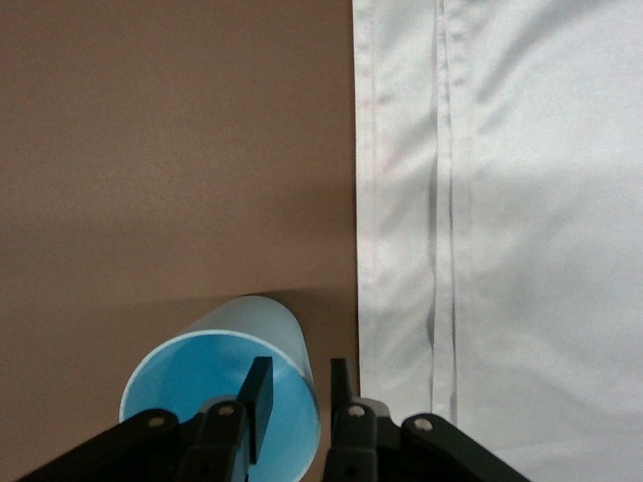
Is the gap between the fingertips and the cup at (202, 366) smaller than 16 cm? (Y/N)
Answer: Y
Am I to the right of the cloth at (498, 107), meaning I should slide left? (Y/N)
Answer: N
How much up-down offset separates the cloth at (498, 107) from the TCP's approach line in the tool frame (centimetres)? Reply in plain English.
Answer: Moving 13.2 cm up aligns it.
